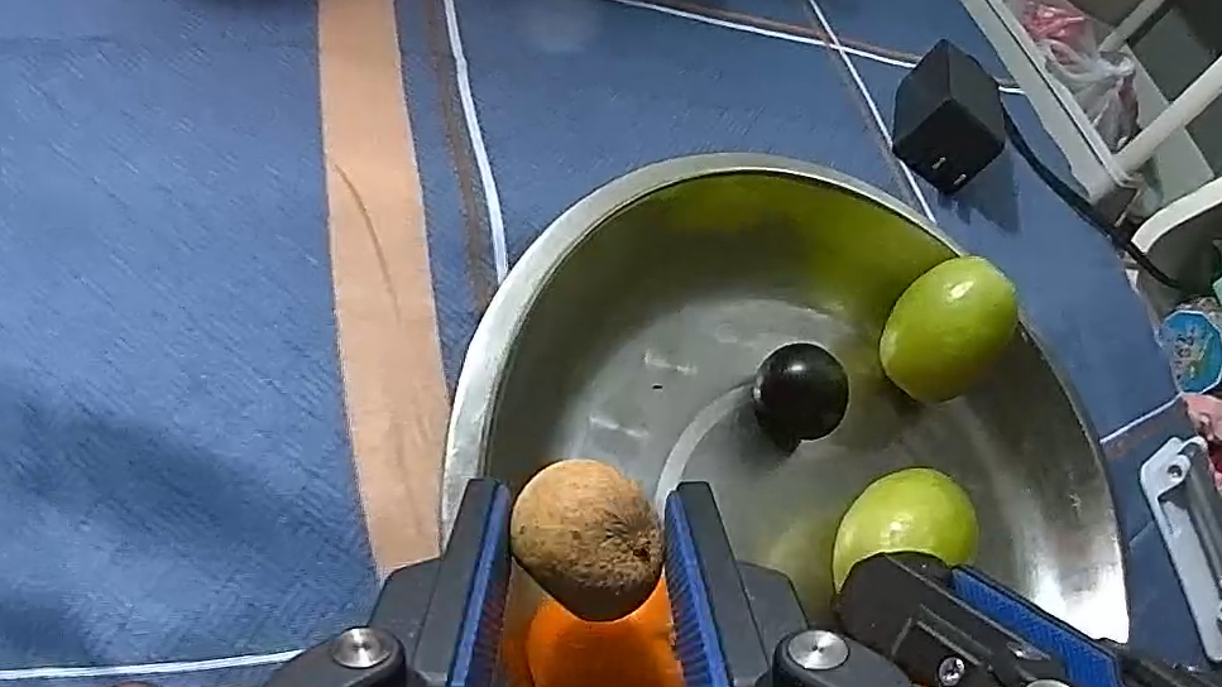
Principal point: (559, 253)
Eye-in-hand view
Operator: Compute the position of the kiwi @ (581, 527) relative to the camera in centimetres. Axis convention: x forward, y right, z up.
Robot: (11.3, 0.1, -3.5)
